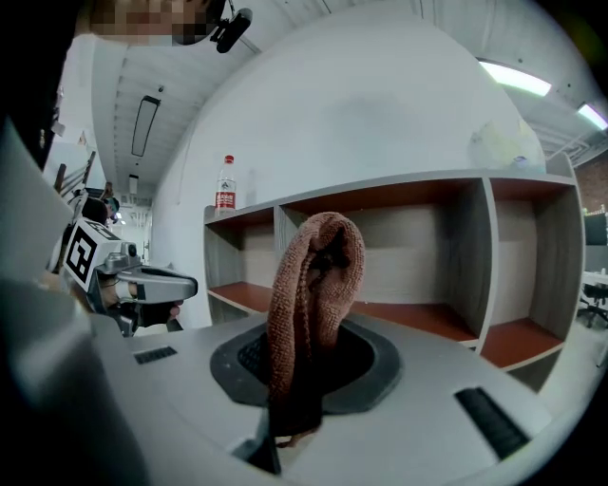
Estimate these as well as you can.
Q: whats closer to the camera the spot at (405, 246) or the spot at (210, 222)
A: the spot at (405, 246)
Q: From the spot at (241, 216), how far is the spot at (210, 222) in millimeters?
A: 138 mm
Q: Distance of the spot at (393, 140) from the lens in millimeters?
A: 260 mm
Q: Range to the spot at (280, 133) in millimeters?
A: 429 mm
Q: Depth to the spot at (350, 142), please. [millimeters]
A: 312 mm
Q: What's the distance from my viewpoint to the spot at (241, 216) in millimeters?
A: 331 mm
Q: What distance separates the spot at (262, 199) from the camera in millimeters?
A: 455 mm
Q: What's the distance between the spot at (350, 142) and the spot at (405, 246) in millimeters?
A: 278 mm
